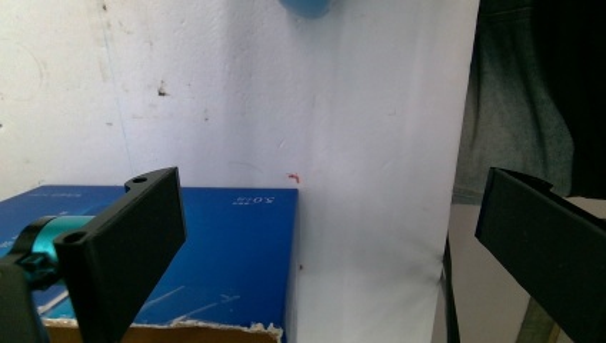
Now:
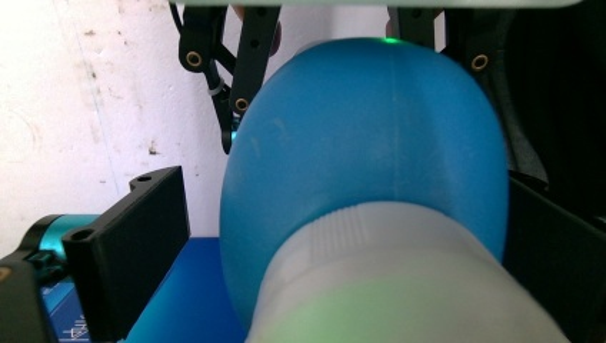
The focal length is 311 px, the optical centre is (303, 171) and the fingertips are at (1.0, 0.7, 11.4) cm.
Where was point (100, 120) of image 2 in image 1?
[109, 57]
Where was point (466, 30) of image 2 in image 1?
out of view
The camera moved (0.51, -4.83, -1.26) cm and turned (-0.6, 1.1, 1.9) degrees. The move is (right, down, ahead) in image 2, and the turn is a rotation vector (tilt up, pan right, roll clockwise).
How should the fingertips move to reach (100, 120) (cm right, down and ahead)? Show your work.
Same point in image 1: (109, 57)
Lens distortion: small
With the camera's turn undone = (109, 57) rotated by (0.6, -1.1, -1.9) degrees = (96, 59)
Disparity in y = 59 - 120 = -61 px
Pixels from centre = 59 - 171 = -112 px
Depth = (focal length × move down - pixels from centre × move ahead) / disparity = (311 × (-4.83) - (-112) × (-1.26)) / (-61) = (-1502.13 - 141.12) / (-61) = -1643.25 / (-61) = 26.9 cm
Right of the camera = (x - centre x) × depth / focal length = (100 - 303) × 26.9 / 311 = -17.6 cm
Down from the camera = (y - centre y) × depth / focal length = (120 - 171) × 26.9 / 311 = -4.4 cm
From the fingertips = (right, down, depth) - fingertips = (-17.6, -4.4, 26.9) - (1.0, 0.7, 11.4) = (-18.6, -5.1, 15.5) cm
Between the fingers? no
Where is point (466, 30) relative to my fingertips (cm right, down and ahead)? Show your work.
Same point in image 1: out of view, so can't triangulate
Estimated depth ≈ 10.4 cm
Right of the camera = (x - centre x) × depth / focal length = (466 - 303) × 10.4 / 311 = 5.5 cm
Down from the camera = (y - centre y) × depth / focal length = (30 - 171) × 10.4 / 311 = -4.7 cm
From the fingertips = (right, down, depth) - fingertips = (5.5, -4.7, 10.4) - (1.0, 0.7, 11.4) = (4.5, -5.4, -1.0) cm
Between the fingers? no
